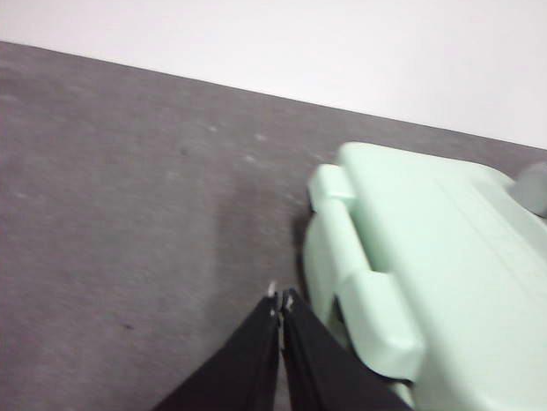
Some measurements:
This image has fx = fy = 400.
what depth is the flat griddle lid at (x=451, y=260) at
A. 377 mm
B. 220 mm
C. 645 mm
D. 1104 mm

B

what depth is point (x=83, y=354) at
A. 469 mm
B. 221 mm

B

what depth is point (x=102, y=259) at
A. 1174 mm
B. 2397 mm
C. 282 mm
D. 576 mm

C

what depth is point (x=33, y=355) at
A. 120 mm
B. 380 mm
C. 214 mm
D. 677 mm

C

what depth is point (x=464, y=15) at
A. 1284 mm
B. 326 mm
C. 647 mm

C

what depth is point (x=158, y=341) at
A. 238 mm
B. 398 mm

A

